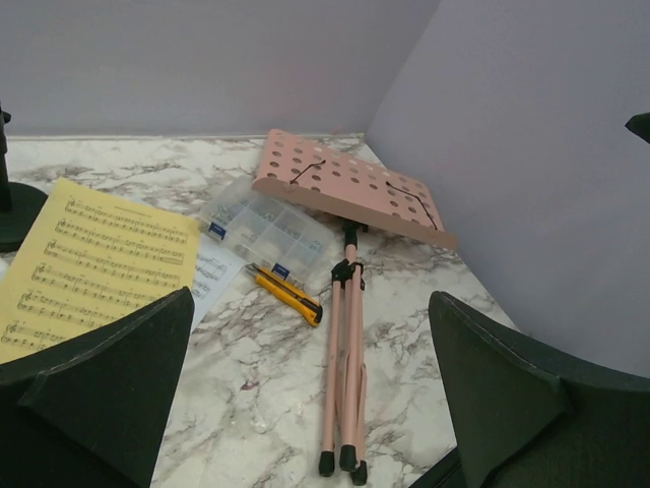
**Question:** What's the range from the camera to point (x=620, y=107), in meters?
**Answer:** Approx. 0.676 meters

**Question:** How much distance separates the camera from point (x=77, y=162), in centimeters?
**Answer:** Approx. 63.6 centimeters

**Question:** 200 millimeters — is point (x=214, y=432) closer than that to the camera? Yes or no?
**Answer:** No

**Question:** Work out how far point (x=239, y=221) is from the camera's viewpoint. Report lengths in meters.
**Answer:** Approx. 0.646 meters

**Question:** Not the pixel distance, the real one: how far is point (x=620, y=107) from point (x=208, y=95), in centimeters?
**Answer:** Approx. 73.5 centimeters

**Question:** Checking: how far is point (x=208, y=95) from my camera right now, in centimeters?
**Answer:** Approx. 75.3 centimeters

